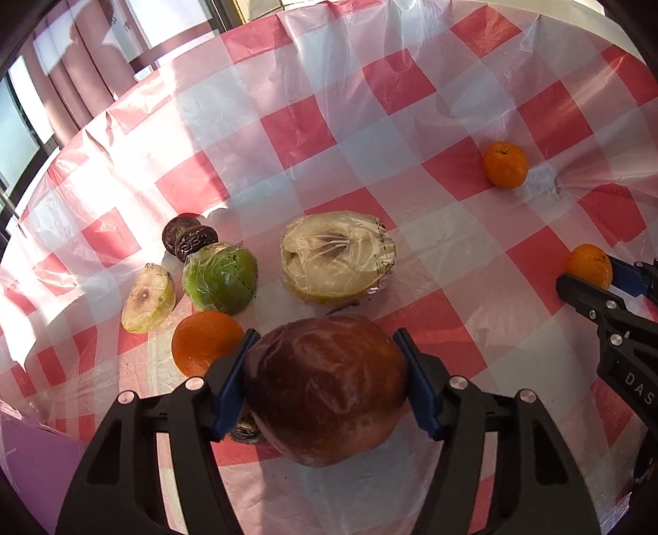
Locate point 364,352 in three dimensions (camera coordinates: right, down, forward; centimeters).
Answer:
(1.2, 2.6, 7.9)

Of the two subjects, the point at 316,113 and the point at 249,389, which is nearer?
the point at 249,389

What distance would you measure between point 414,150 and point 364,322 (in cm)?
18.4

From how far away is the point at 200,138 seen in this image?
0.177m

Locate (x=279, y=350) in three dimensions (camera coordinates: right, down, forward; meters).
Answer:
(-0.016, 0.026, 0.079)

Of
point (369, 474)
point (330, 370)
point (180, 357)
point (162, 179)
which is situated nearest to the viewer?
point (330, 370)

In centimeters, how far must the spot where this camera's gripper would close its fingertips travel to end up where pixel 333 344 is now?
5.4

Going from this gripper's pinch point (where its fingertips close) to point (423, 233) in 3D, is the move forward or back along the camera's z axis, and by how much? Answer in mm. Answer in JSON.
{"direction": "forward", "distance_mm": 35}

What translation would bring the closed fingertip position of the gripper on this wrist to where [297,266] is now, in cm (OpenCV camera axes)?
(-1.5, -3.7, 0.2)

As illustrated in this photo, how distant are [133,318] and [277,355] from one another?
0.519 ft

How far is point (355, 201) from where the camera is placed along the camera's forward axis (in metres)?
0.200

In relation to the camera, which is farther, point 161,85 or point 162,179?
point 162,179

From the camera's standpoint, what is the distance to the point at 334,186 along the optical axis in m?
0.214

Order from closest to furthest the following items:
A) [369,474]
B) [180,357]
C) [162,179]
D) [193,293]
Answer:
[369,474], [180,357], [193,293], [162,179]

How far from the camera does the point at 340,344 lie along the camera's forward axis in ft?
0.258

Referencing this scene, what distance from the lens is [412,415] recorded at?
107 mm

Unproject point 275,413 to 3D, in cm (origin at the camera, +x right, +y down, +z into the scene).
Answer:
(-1.7, 4.6, 7.2)

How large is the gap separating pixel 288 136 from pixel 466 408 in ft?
0.754

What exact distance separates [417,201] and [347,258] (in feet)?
0.300

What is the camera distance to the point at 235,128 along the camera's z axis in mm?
183

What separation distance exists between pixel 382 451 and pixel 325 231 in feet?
0.405

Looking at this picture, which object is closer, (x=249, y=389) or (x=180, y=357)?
(x=249, y=389)

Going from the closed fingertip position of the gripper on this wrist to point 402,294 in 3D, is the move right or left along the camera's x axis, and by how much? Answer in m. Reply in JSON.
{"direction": "right", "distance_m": 0.045}

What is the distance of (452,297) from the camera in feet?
0.446

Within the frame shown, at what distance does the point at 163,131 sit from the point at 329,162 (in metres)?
0.155

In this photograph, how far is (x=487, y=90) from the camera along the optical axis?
146 mm

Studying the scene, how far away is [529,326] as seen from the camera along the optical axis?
4.36 inches
